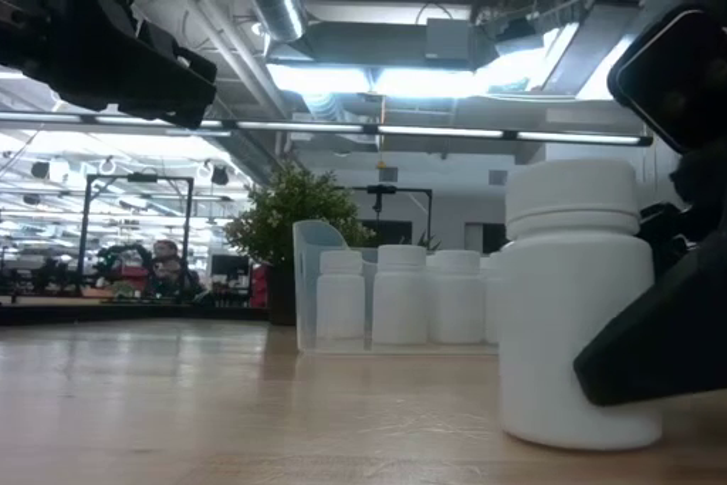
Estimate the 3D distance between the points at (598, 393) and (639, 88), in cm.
11.6
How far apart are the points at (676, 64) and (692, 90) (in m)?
0.010
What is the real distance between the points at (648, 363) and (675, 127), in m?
0.103
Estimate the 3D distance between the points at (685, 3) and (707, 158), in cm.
6.1
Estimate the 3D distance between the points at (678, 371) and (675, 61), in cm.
10.2
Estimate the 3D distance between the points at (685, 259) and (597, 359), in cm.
8.7
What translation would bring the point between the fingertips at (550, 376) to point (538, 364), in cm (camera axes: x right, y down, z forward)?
0.1, 0.1, 1.7
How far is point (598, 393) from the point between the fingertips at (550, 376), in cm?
2.0
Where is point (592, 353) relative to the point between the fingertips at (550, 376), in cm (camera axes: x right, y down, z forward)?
0.5, -1.0, -1.8
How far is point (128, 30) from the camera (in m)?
0.267
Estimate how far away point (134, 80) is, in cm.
26.3
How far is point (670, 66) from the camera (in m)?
0.152
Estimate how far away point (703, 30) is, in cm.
13.7
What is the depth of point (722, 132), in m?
0.157
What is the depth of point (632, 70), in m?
0.163
